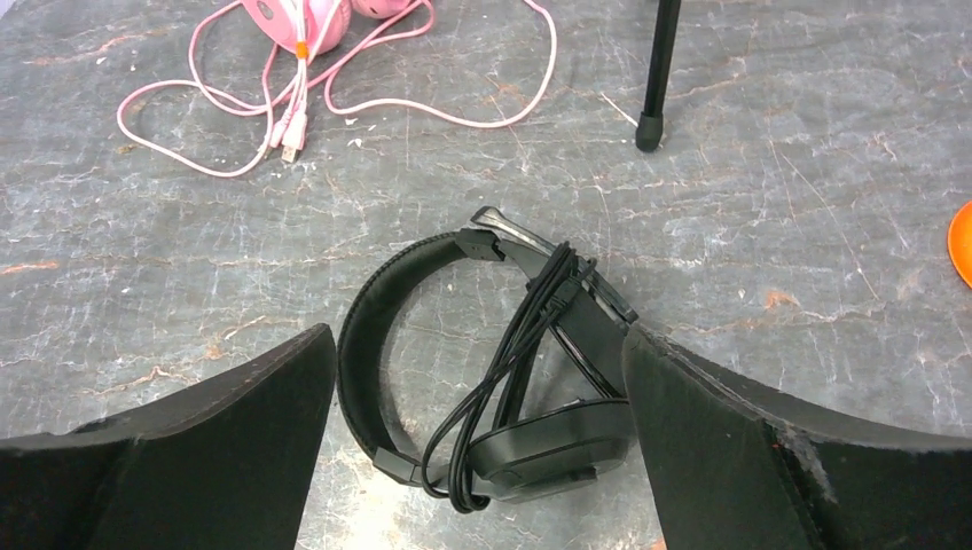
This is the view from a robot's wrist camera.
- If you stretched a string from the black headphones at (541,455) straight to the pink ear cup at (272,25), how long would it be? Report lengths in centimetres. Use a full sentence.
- The distance from the black headphones at (541,455) to the pink ear cup at (272,25) is 41.0 centimetres.
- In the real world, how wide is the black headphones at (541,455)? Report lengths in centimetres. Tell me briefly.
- Width-wise, the black headphones at (541,455) comes in at 17.0 centimetres.
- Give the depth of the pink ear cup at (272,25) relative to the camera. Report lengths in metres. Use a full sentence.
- Relative to the camera, the pink ear cup at (272,25) sits at a depth of 0.420 metres.
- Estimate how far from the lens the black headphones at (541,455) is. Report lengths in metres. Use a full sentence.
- From the lens, the black headphones at (541,455) is about 0.225 metres away.
